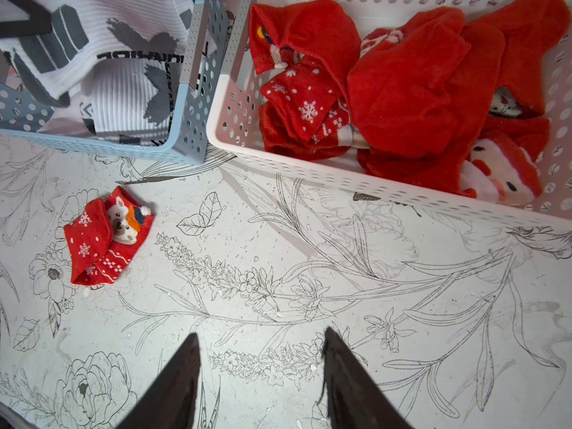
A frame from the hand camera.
Q: The white basket seen at (235, 135) and the snowflake sock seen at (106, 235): which one is closer to the gripper's fingertips?
A: the white basket
Q: Which side of the blue basket seen at (13, 114) are the gripper jaws on in the image, right or left?
A: right
Q: Which vertical direction in the frame moves the gripper away from the blue basket seen at (13, 114)?
A: down
Q: Does moving the gripper forward 13cm result in the fingertips passing the blue basket seen at (13, 114)? Reply YES or NO.
A: NO
